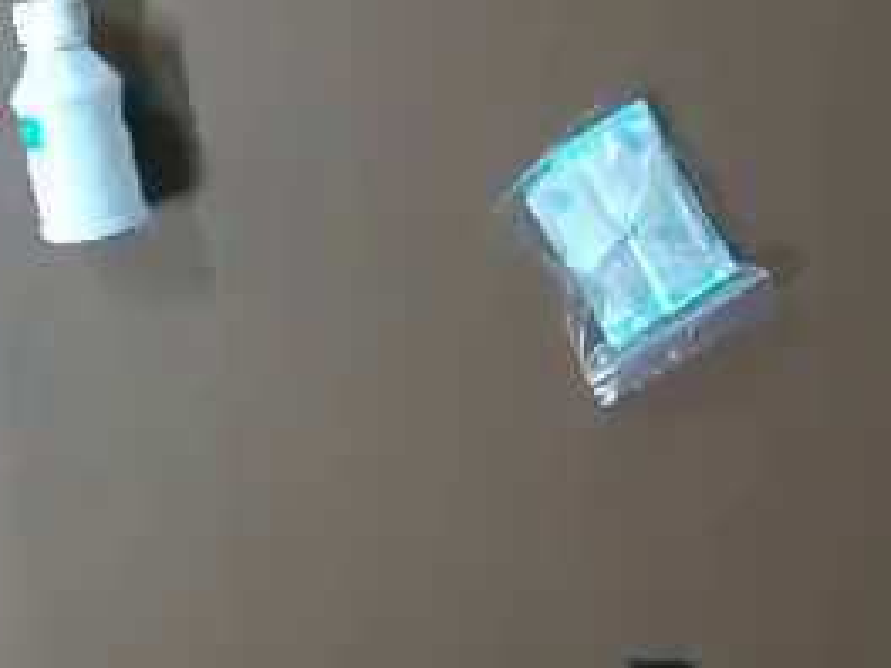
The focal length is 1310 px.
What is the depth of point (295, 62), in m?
0.565
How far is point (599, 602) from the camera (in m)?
0.613
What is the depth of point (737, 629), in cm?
61.4
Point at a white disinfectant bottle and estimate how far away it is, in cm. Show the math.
Position in the image: (65, 96)
Endpoints: (20, 129), (119, 108)
Apparent size = sqrt((119 - 20)^2 + (129 - 108)^2) = 101 px
Real size: about 4.1 cm
Depth = focal length * real size / apparent size = 1310 * 4.1 / 101 = 53.2 cm
